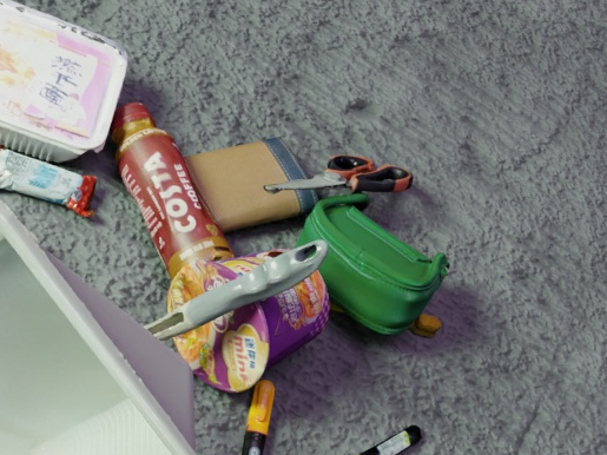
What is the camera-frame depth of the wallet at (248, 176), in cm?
100.4
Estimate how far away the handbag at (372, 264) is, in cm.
97.9
